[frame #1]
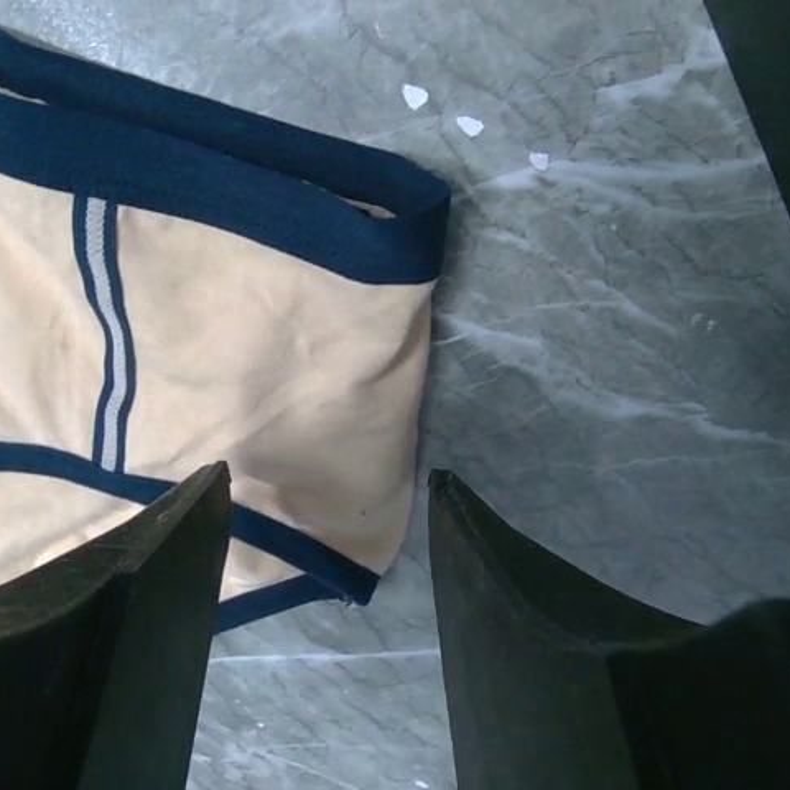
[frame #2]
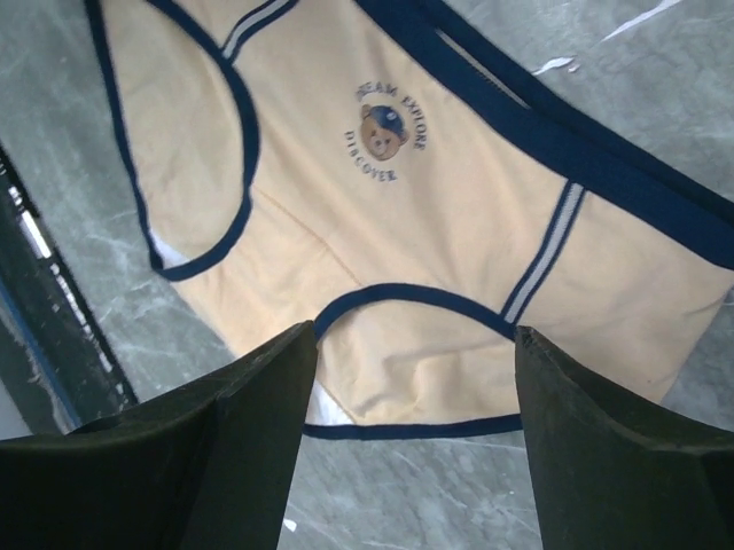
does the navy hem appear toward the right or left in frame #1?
left
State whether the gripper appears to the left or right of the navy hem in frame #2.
left
